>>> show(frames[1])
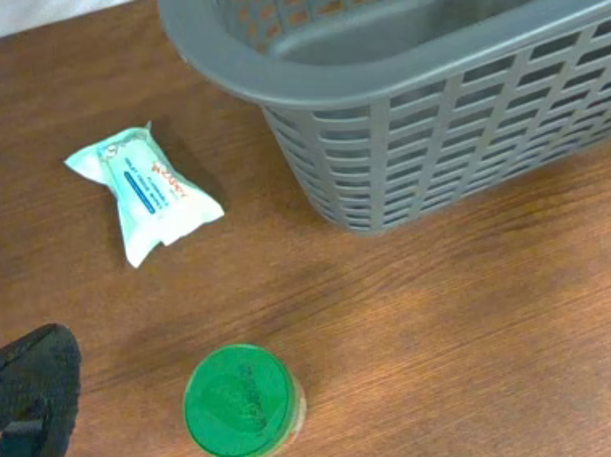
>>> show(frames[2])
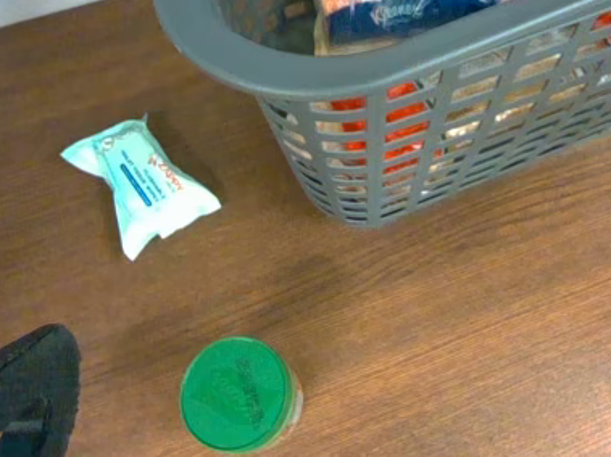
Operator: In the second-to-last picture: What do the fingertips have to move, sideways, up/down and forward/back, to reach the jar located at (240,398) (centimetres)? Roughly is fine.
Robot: 8 to the left, then 19 down, then 15 forward
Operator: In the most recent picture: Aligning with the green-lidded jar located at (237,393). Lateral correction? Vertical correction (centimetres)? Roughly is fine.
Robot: 8 to the left, then 19 down
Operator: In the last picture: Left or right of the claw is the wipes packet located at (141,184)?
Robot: left
